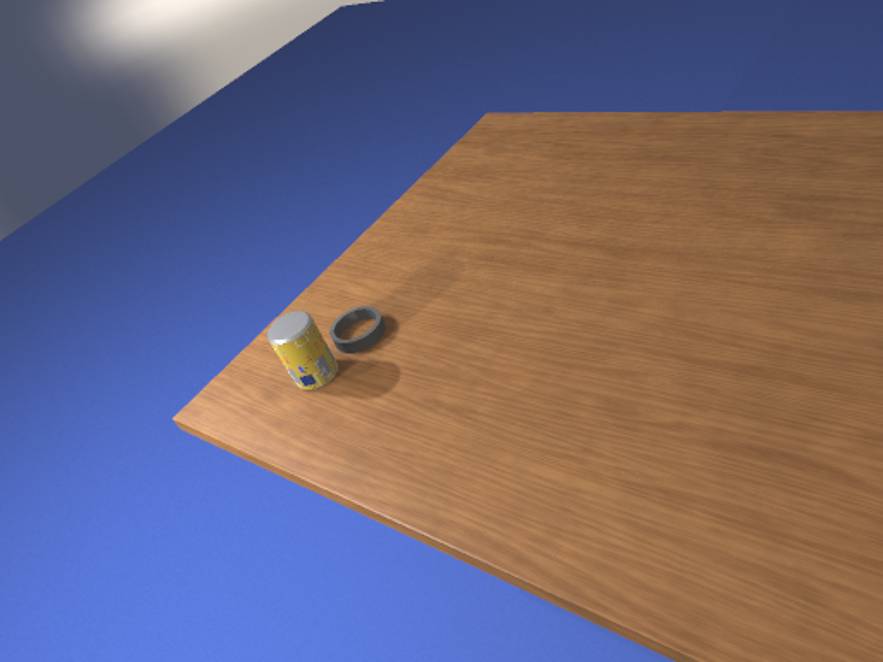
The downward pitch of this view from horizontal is 38 degrees.
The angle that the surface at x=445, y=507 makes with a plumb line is 90 degrees.
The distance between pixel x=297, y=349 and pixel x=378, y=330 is 15.1 centimetres.
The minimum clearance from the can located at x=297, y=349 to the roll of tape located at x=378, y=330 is 2.0 centimetres.
